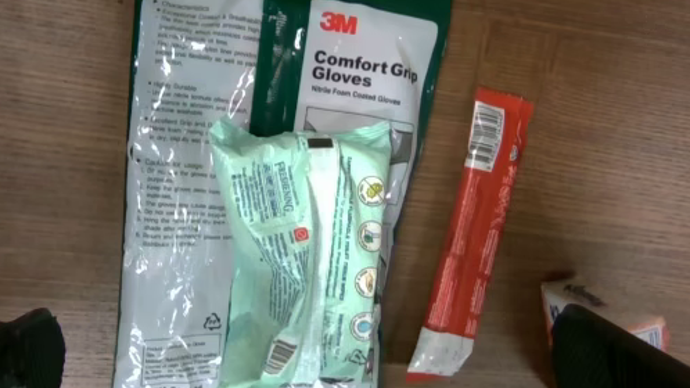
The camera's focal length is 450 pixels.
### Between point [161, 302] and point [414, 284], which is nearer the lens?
point [161, 302]

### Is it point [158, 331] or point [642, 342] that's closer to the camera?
point [642, 342]

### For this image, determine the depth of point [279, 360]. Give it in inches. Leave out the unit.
7.3

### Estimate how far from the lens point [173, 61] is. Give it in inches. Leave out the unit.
7.2

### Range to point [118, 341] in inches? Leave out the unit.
7.6

